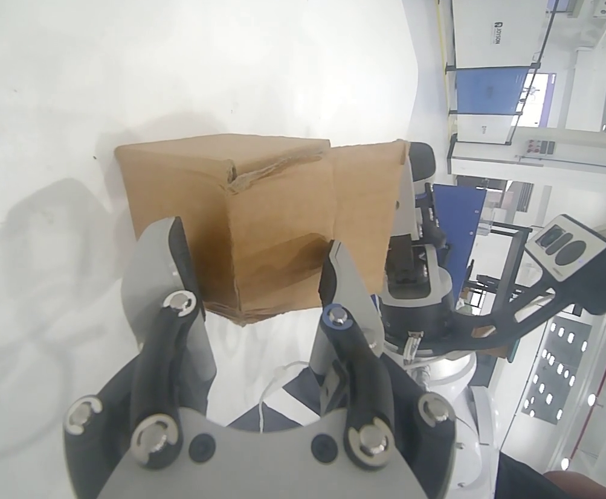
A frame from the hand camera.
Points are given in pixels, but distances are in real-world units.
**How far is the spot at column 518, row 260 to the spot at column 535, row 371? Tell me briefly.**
Estimated: 5.541 m.

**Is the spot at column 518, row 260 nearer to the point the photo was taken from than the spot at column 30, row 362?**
nope

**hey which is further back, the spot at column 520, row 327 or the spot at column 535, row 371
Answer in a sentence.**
The spot at column 535, row 371 is further.

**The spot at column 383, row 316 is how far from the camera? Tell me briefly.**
Depth: 0.232 m.

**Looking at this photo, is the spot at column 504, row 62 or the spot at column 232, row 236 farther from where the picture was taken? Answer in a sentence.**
The spot at column 504, row 62 is further away.

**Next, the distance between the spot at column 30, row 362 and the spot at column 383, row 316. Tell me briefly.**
Best guess: 0.223 m.

